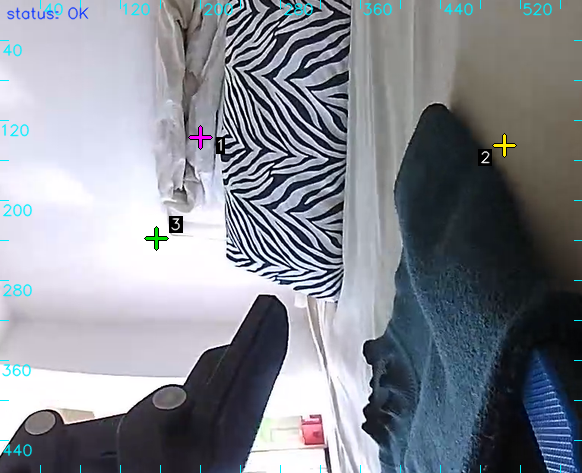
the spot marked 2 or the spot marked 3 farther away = spot marked 3
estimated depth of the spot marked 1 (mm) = 1115
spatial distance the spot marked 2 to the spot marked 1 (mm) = 1011
